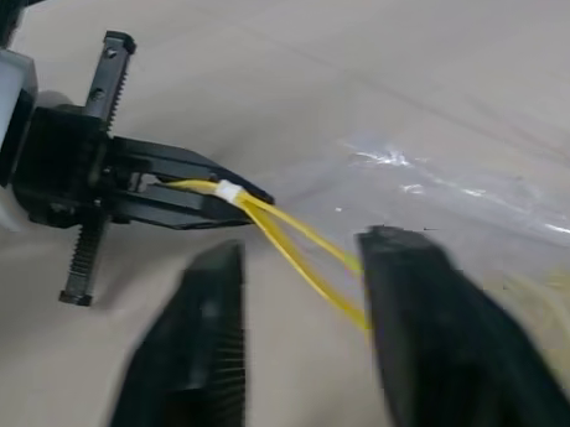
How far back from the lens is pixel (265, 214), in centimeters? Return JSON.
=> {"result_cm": 22}
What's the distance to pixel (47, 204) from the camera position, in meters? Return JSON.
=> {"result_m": 0.21}
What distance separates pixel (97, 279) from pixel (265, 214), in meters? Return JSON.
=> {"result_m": 0.09}
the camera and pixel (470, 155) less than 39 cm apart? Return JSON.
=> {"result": true}
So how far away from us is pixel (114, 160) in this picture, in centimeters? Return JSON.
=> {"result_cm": 21}
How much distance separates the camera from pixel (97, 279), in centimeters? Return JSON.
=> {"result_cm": 23}
